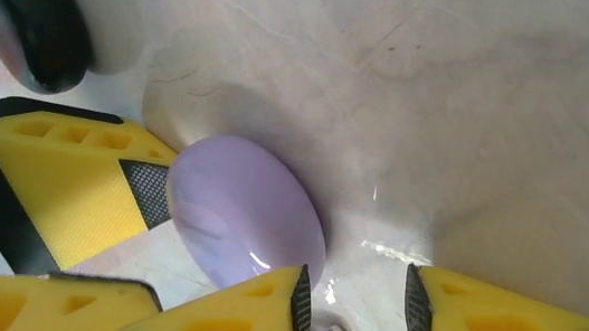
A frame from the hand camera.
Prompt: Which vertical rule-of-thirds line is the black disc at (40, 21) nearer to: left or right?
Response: left

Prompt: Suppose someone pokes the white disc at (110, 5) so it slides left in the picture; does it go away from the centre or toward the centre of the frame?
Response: away from the centre

